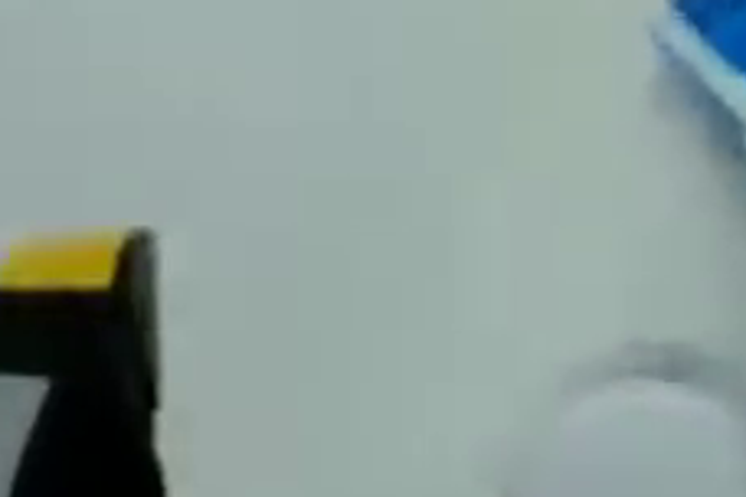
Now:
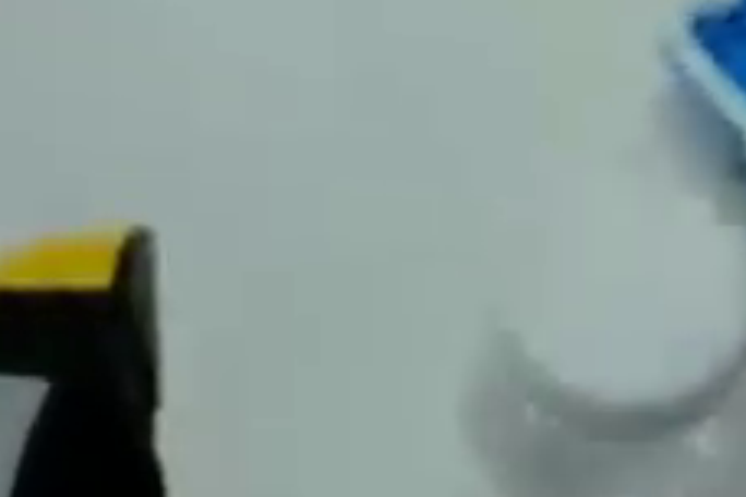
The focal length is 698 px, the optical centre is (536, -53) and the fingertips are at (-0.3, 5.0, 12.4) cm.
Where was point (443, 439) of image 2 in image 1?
[447, 449]
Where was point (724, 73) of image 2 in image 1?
[713, 49]
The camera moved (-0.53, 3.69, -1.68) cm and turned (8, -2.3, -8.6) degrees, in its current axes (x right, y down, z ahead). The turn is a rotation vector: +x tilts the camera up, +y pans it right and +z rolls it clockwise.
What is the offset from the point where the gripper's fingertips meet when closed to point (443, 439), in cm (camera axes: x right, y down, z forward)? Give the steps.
In image 1: (447, 449)
Lens distortion: too large to triangulate
Depth by eye ≈ 19.7 cm
Right of the camera ≈ -3.2 cm
Down from the camera ≈ 17.1 cm
Offset = (right, down, depth) - fingertips = (-3.2, 17.1, 19.7) - (-0.3, 5.0, 12.4) = (-2.9, 12.1, 7.3) cm
Between the fingers? no
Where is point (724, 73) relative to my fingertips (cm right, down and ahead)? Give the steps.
In image 1: (713, 49)
Lens distortion: small
With the camera's turn undone = (713, 49) rotated by (-8, 2.3, 8.6) degrees = (724, 182)
Parallax in y = 182 - 73 = 109 px
Pixels from centre = 182 - (-53) = 235 px
Depth = (focal length * move down - pixels from centre * move ahead) / parallax = (698 * 3.69 - 235 * (-1.68)) / 109 = (2575.62 - (-394.8)) / 109 = 2970.42 / 109 = 27.3 cm
Right of the camera ≈ 7.7 cm
Down from the camera ≈ 5.1 cm
Offset = (right, down, depth) - fingertips = (7.7, 5.1, 27.3) - (-0.3, 5.0, 12.4) = (8.0, 0.1, 14.9) cm
Between the fingers? no
